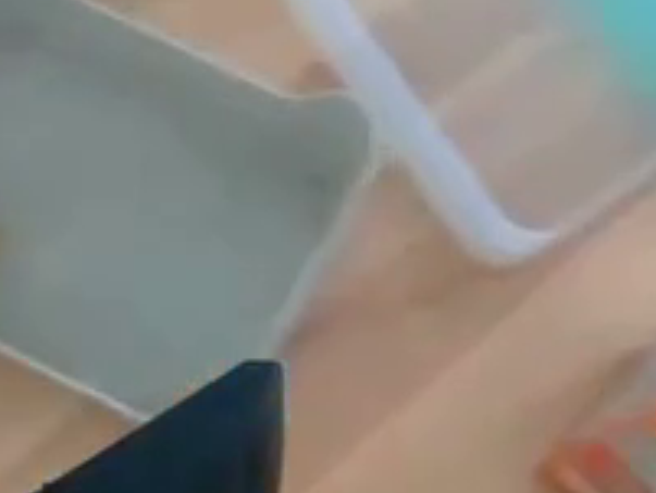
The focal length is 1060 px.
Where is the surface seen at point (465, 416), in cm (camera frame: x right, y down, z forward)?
(5.7, 7.0, 43.3)

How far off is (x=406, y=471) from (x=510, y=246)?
0.100 m

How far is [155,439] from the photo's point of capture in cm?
8.6

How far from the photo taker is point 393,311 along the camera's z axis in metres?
0.446

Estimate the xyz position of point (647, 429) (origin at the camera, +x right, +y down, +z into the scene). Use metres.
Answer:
(0.099, 0.056, 0.321)

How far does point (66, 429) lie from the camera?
1.372 feet

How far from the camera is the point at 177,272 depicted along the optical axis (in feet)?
1.442

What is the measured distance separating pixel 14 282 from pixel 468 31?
0.762 feet

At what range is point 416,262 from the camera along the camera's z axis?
17.88 inches

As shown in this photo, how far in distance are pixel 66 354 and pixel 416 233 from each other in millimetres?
153

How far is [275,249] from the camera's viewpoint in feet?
1.464

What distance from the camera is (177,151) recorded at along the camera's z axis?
0.457 m

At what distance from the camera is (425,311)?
1.466 ft

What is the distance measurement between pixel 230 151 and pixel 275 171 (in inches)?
0.84

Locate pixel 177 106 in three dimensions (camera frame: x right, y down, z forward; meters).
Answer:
(-0.062, -0.059, 0.448)

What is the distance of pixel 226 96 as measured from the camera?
423mm

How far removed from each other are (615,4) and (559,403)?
0.188 meters
